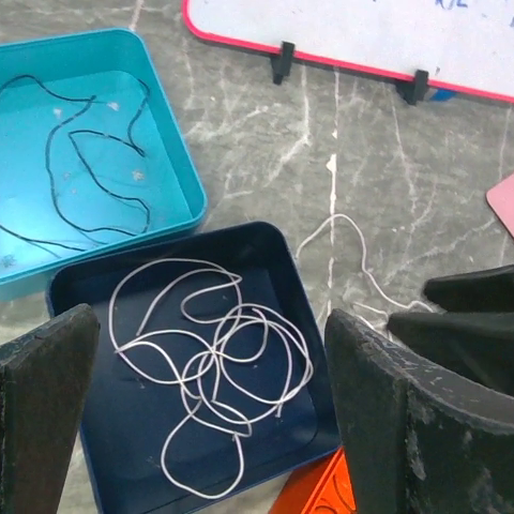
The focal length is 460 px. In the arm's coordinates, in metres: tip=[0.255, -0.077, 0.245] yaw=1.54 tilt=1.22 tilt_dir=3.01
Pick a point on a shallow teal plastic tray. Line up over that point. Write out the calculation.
Shallow teal plastic tray: at (42, 117)
Going straight down, the gripper lands at: (139, 371)
Offset right in the image ≈ -0.102 m
Offset up in the image ≈ 0.214 m
Image right, in the arm's axes = (cos(yaw), sin(yaw)) = (cos(1.54), sin(1.54)) = (0.031, 1.000)
Image up, in the arm's axes = (-sin(yaw), cos(yaw)) = (-1.000, 0.031)
Move = offset right × image right + offset up × image up = -0.102 × (0.031, 1.000) + 0.214 × (-1.000, 0.031) = (-0.217, -0.095) m
New position = tip + move = (0.255, -0.077) + (-0.217, -0.095) = (0.038, -0.172) m
Length of the move = √((-0.217)² + (-0.095)²) = 0.237 m
Lined up before moving (within 0.02 m)? 0.237 ≥ 0.02, so no
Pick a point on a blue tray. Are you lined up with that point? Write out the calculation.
Blue tray: at (134, 407)
Going straight down, the gripper lands at: (139, 371)
Offset right in the image ≈ -0.002 m
Offset up in the image ≈ -0.027 m
Image right, in the arm's axes = (cos(yaw), sin(yaw)) = (cos(1.54), sin(1.54)) = (0.031, 1.000)
Image up, in the arm's axes = (-sin(yaw), cos(yaw)) = (-1.000, 0.031)
Move = offset right × image right + offset up × image up = -0.002 × (0.031, 1.000) + (-0.027) × (-1.000, 0.031) = (0.027, -0.003) m
New position = tip + move = (0.255, -0.077) + (0.027, -0.003) = (0.282, -0.080) m
Length of the move = √(0.027² + (-0.003)²) = 0.027 m
Lined up (within 0.02 m)? 0.027 ≥ 0.02, so no
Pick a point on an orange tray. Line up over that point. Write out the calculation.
Orange tray: at (316, 492)
Going straight down, the gripper lands at: (139, 371)
Offset right in the image ≈ 0.125 m
Offset up in the image ≈ -0.082 m
Image right, in the arm's axes = (cos(yaw), sin(yaw)) = (cos(1.54), sin(1.54)) = (0.031, 1.000)
Image up, in the arm's axes = (-sin(yaw), cos(yaw)) = (-1.000, 0.031)
Move = offset right × image right + offset up × image up = 0.125 × (0.031, 1.000) + (-0.082) × (-1.000, 0.031) = (0.086, 0.122) m
New position = tip + move = (0.255, -0.077) + (0.086, 0.122) = (0.341, 0.045) m
Length of the move = √(0.086² + 0.122²) = 0.149 m
Lined up before moving (within 0.02 m)? 0.149 ≥ 0.02, so no
